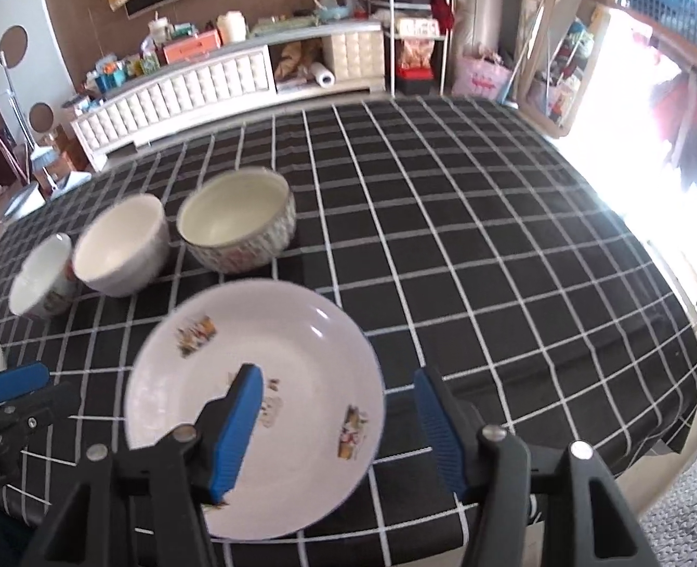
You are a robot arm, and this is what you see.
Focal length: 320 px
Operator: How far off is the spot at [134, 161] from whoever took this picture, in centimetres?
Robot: 44.6 centimetres, roughly.
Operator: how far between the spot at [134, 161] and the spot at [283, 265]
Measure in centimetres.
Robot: Just about 41.7 centimetres.
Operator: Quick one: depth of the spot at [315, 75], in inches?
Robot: About 55.8 inches.
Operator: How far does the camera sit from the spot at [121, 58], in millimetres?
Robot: 1140 millimetres or so.
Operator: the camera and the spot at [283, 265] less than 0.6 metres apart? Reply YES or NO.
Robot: YES.
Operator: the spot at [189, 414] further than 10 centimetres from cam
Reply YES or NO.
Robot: YES.
